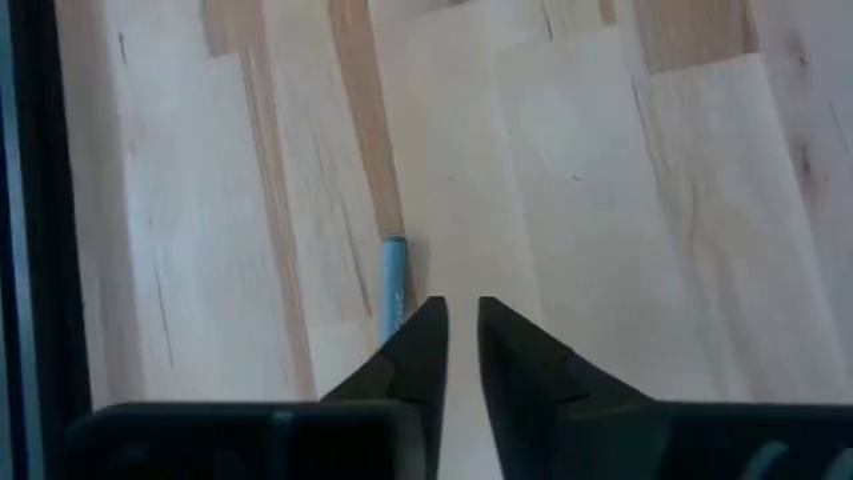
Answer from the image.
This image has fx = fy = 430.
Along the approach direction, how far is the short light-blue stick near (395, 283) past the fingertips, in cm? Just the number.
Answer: 4.7
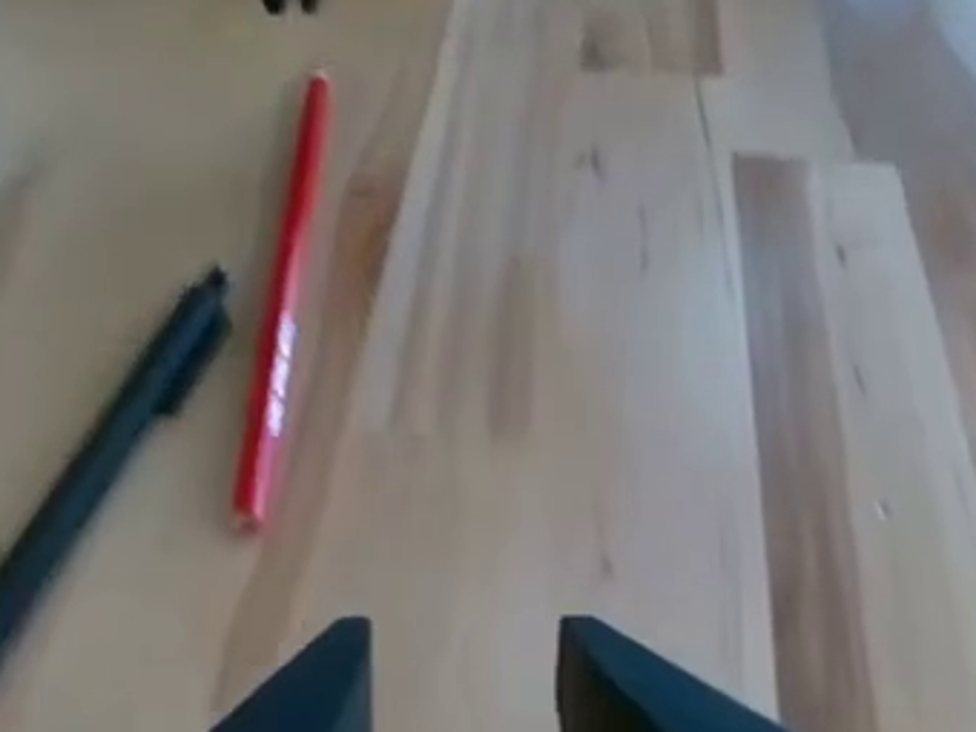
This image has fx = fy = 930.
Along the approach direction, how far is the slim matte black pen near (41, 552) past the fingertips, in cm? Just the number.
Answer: 6.7
